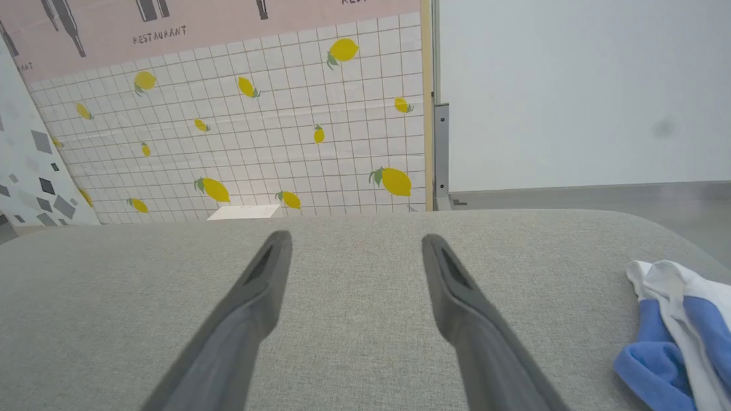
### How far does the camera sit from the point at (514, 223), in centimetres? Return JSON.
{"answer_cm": 40.6}

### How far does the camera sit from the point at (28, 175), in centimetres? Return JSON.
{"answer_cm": 116.1}

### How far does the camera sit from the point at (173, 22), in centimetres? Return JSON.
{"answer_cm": 83.2}

